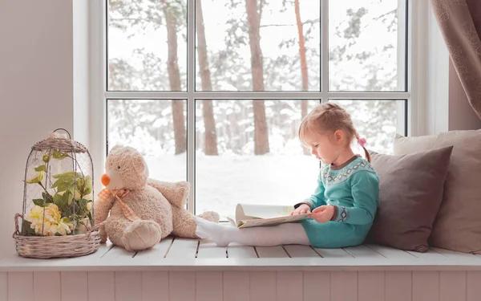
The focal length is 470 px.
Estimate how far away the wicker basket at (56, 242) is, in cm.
149.9
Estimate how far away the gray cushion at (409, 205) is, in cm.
162.9
